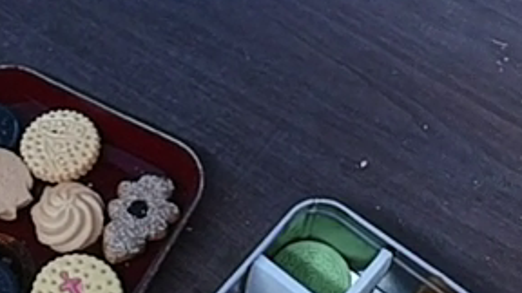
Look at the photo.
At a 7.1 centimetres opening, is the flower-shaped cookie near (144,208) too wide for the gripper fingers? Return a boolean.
False

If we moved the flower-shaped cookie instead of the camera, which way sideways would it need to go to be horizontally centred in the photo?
right

